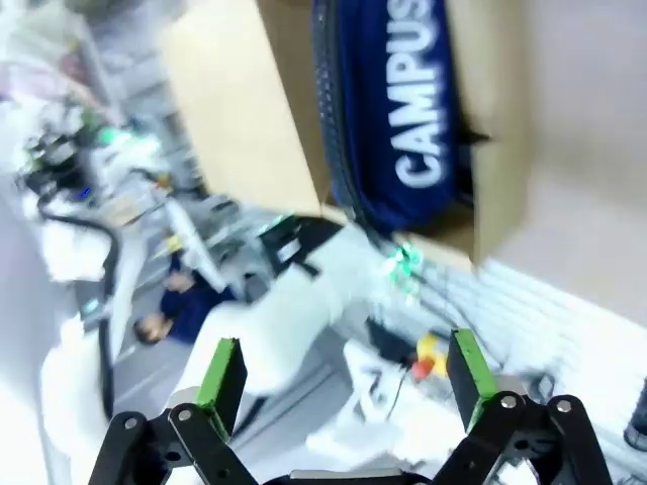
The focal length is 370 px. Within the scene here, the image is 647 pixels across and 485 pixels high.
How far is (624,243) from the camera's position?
218mm

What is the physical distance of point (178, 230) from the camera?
7.285ft

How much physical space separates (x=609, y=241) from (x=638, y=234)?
2.8 cm

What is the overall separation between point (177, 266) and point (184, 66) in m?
2.421

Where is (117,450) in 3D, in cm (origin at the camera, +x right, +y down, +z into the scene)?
(-5.6, 5.5, 7.9)

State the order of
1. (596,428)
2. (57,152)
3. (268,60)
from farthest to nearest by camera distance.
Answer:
(596,428) > (57,152) > (268,60)

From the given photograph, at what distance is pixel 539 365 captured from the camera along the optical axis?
21.82 inches

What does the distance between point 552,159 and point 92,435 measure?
67.7 cm

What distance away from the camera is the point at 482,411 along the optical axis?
96 millimetres

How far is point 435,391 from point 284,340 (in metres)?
0.431

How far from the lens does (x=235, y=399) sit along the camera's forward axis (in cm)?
12.0

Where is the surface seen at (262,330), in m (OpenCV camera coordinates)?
(-0.084, 0.111, 0.495)

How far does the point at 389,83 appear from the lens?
228mm

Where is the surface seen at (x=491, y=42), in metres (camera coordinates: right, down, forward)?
(0.093, -0.115, 0.167)

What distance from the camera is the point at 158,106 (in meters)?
1.601

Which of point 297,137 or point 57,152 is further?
point 57,152

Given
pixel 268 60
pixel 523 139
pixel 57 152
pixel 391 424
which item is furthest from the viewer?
pixel 391 424

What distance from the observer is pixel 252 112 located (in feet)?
1.142

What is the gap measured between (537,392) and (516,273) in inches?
9.48

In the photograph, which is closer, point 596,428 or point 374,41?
point 374,41

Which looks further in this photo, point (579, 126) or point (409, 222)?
point (409, 222)

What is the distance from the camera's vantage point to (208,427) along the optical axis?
91mm

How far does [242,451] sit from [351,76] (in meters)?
2.749
